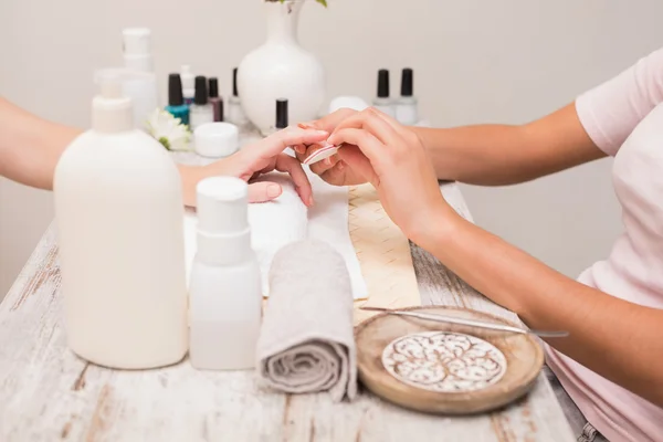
[request] Estimate the real-world distance between the white pump bottle at (122, 240) and the white towel at (293, 225).
1: 1825 mm
2: 575 mm
3: 323 mm
4: 1025 mm
[reply] 3: 323 mm
[request] When you look at this photo, can you tell me which of the two, the wooden tray or the white towel at (293, 225), is positioned farther away from the camera that took it?
1: the white towel
2: the wooden tray
[reply] 1: the white towel
[request] Checking: how far is the white pump bottle at (122, 240) from my camera right now?
1: 4080 mm
2: 989 mm
3: 8285 mm
4: 2009 mm
[reply] 2: 989 mm
[request] From the camera, how far is the folded beige cloth?
1: 1745 mm
2: 3078 mm
3: 989 mm
4: 560 mm
[reply] 3: 989 mm
[request] Estimate the real-world distance between the wooden tray at (445, 400) and the white bottle cap at (113, 102).
1: 492 mm
2: 351 mm
[reply] 2: 351 mm
